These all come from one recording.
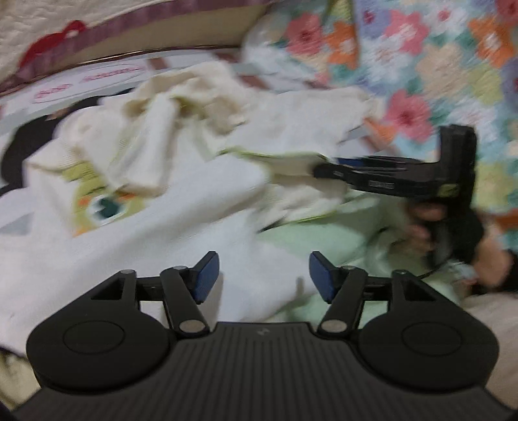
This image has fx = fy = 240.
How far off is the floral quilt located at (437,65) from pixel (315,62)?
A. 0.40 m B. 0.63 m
A. 0.40 m
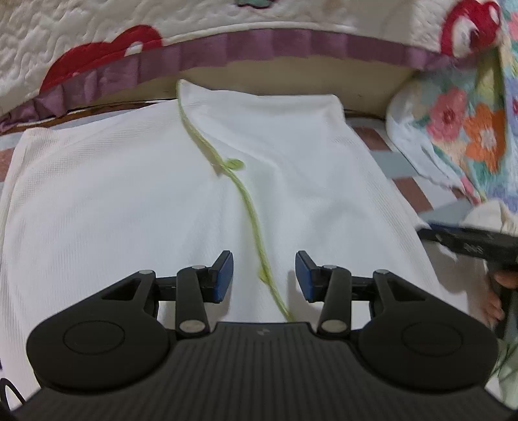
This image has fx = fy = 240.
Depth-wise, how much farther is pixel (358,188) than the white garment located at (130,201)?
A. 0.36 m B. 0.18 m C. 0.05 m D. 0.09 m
D. 0.09 m
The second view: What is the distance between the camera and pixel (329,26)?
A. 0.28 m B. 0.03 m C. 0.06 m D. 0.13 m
A. 0.28 m
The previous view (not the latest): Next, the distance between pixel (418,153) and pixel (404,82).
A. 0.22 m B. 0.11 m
A. 0.22 m
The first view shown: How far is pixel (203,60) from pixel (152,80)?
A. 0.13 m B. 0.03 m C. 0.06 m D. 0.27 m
D. 0.27 m
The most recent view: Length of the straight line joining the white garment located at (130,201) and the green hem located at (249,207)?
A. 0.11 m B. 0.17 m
A. 0.11 m
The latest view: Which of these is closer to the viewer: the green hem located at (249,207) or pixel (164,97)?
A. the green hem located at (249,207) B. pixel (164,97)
A. the green hem located at (249,207)
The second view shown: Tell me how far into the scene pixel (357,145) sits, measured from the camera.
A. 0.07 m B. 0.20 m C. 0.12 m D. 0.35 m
D. 0.35 m
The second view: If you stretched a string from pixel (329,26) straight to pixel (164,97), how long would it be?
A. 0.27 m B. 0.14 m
A. 0.27 m
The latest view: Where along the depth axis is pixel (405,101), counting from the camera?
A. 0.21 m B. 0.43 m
B. 0.43 m
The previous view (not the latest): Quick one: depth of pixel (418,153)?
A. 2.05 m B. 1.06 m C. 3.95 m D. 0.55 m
D. 0.55 m
